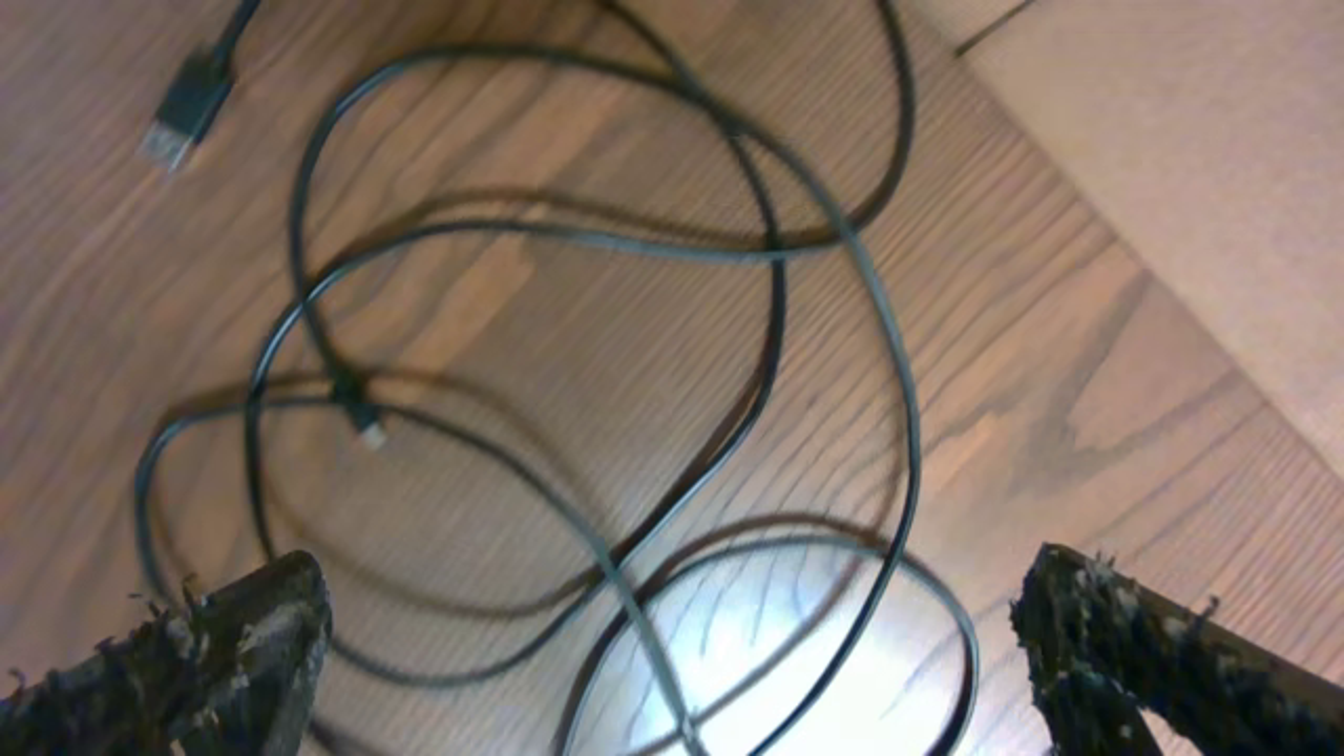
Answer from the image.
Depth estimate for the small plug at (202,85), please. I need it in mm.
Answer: approx. 243 mm
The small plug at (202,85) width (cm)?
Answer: approx. 1.8 cm
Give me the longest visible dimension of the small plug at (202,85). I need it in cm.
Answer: approx. 4.2 cm
